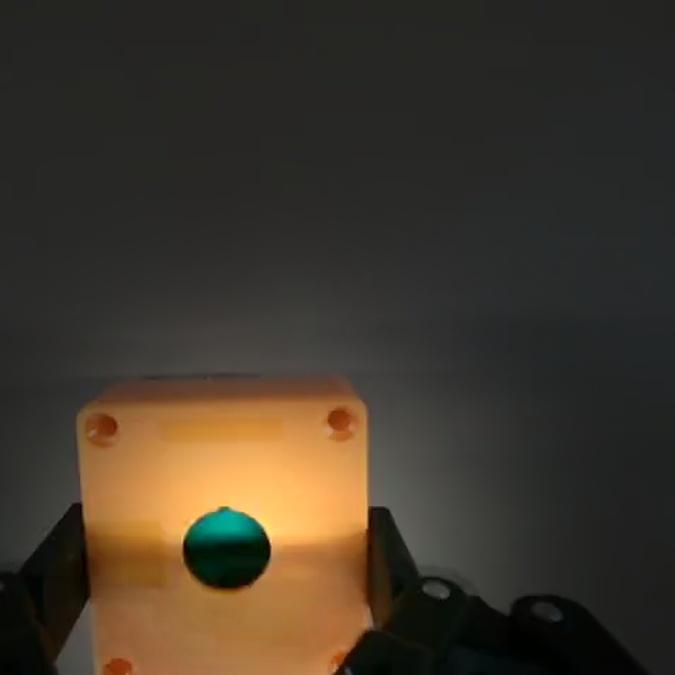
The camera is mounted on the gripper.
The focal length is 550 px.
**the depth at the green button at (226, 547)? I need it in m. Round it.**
Estimated at 0.14 meters.

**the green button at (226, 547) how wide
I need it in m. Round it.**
roughly 0.02 meters

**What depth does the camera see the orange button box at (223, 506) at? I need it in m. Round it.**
Estimated at 0.13 meters.

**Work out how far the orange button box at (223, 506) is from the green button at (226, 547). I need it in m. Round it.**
Straight line: 0.01 meters.

